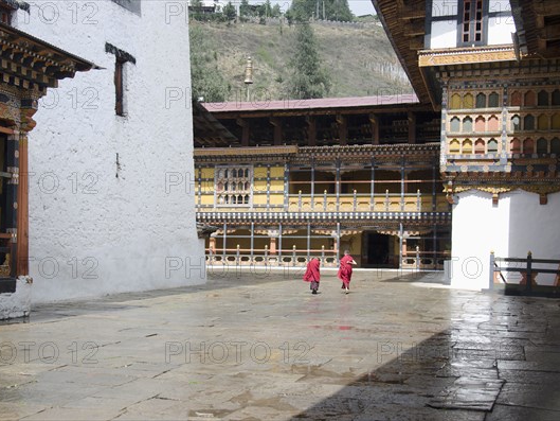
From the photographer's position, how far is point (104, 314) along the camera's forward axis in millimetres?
12161

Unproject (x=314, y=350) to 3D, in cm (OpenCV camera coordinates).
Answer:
(42, 168, 820)

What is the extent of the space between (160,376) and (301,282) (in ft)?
57.0

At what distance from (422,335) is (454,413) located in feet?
15.2

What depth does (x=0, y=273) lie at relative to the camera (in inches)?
439

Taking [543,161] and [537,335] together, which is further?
[543,161]

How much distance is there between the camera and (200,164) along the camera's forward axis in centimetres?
3615

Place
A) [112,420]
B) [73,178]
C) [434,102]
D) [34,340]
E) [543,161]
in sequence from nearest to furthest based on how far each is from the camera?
[112,420] < [34,340] < [73,178] < [543,161] < [434,102]

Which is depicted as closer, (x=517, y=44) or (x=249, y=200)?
(x=517, y=44)

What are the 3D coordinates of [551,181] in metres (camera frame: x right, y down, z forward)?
(8.38, -0.88, 21.17)

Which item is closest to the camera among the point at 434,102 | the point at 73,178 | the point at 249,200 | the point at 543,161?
the point at 73,178

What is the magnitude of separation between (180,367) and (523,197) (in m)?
17.2

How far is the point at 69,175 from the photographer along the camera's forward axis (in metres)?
15.5

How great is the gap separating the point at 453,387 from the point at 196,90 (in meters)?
59.5

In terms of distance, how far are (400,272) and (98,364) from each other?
25.9m

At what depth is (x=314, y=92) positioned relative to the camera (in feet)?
254

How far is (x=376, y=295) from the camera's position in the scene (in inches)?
703

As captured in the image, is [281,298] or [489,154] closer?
[281,298]

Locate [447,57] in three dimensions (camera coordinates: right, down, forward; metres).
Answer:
(5.20, -4.74, 21.23)

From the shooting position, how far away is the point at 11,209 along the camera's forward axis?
37.5 ft

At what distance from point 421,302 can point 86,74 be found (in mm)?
9609

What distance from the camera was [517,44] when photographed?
695 inches

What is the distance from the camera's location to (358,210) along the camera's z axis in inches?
1322
